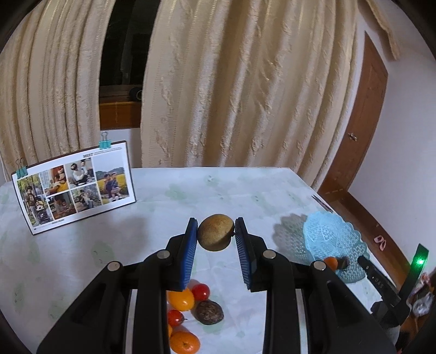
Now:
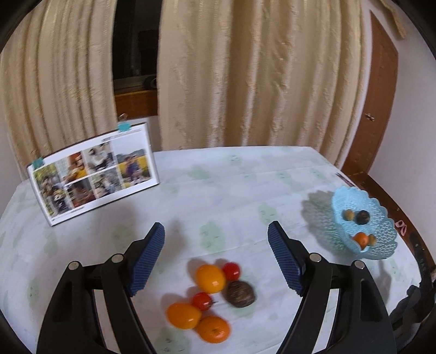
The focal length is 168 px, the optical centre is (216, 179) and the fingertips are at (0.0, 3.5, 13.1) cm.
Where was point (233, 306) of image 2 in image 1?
[202, 323]
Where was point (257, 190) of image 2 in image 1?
[230, 213]
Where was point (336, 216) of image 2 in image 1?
[308, 239]
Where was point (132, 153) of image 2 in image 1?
[111, 171]
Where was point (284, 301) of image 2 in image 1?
[251, 320]
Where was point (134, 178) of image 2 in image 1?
[112, 195]
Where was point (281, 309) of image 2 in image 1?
[249, 327]
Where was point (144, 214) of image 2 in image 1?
[120, 232]
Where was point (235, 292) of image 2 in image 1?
[204, 311]
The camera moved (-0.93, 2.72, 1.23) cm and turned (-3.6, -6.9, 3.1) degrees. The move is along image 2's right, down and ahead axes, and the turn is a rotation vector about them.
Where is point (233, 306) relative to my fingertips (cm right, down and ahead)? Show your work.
Same point in image 1: (202, 323)
Lens distortion: too large to triangulate
Estimated depth ≈ 17.3 cm
Right of the camera ≈ 2.3 cm
Down from the camera ≈ 16.6 cm
Offset = (right, down, depth) - fingertips = (2.3, 16.6, 17.3) - (0.0, 3.5, 13.1) = (2.3, 13.1, 4.2) cm
Between the fingers? no
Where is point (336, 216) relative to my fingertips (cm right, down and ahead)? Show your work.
Same point in image 1: (308, 239)
Lens distortion: too large to triangulate
Estimated depth ≈ 24.8 cm
Right of the camera ≈ 22.4 cm
Down from the camera ≈ 6.8 cm
Offset = (right, down, depth) - fingertips = (22.4, 6.8, 24.8) - (0.0, 3.5, 13.1) = (22.4, 3.3, 11.7) cm
Between the fingers? no
